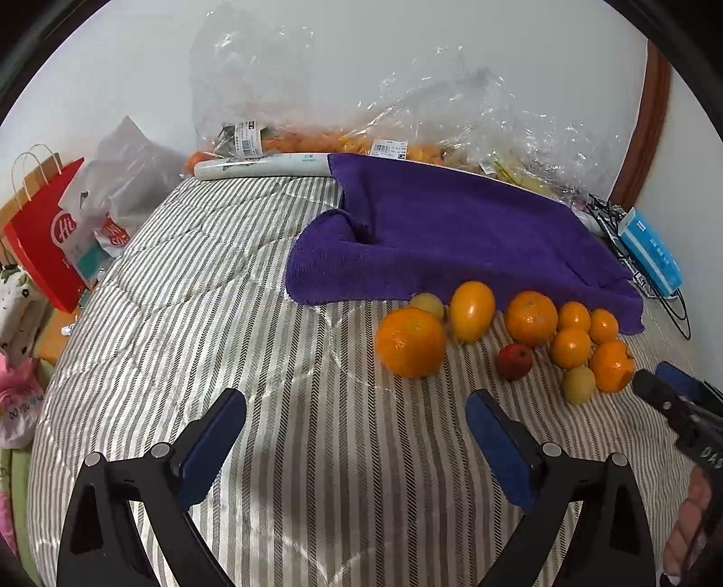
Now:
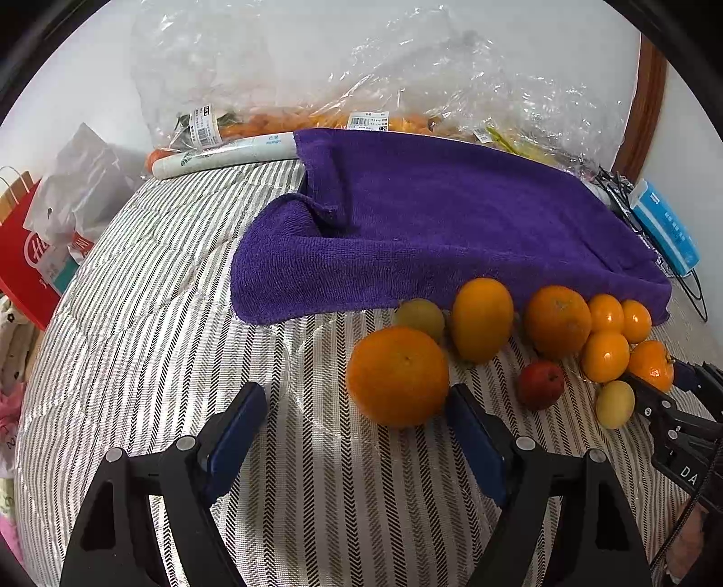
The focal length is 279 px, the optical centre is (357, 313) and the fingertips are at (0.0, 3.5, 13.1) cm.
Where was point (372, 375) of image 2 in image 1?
[391, 339]
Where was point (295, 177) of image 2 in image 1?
[327, 193]
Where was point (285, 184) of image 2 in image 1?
[319, 199]
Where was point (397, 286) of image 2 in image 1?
[411, 283]
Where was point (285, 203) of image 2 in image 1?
[331, 216]
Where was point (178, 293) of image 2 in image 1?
[233, 277]
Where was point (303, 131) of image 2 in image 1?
[337, 155]
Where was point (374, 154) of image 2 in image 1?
[396, 181]
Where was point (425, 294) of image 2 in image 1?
[431, 290]
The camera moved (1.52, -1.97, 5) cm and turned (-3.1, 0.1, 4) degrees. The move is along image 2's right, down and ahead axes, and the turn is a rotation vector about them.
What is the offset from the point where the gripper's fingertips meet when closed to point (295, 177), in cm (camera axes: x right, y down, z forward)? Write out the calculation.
In image 1: (327, 193)
Lens distortion: too large to triangulate
Depth ≈ 25.1 cm
Right of the camera ≈ -6.2 cm
Down from the camera ≈ -13.7 cm
Offset = (right, down, depth) − fingertips = (-6.2, -13.7, 25.1) − (0.0, 3.5, 13.1) = (-6.2, -17.2, 12.0) cm
If I closed now, would that point be between the fingertips? no
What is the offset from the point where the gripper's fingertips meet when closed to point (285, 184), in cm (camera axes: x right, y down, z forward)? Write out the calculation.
In image 1: (319, 199)
Lens distortion: too large to triangulate
Depth ≈ 24.0 cm
Right of the camera ≈ -6.9 cm
Down from the camera ≈ -12.3 cm
Offset = (right, down, depth) − fingertips = (-6.9, -12.3, 24.0) − (0.0, 3.5, 13.1) = (-6.9, -15.8, 10.9) cm
If I closed now, would that point be between the fingertips? no
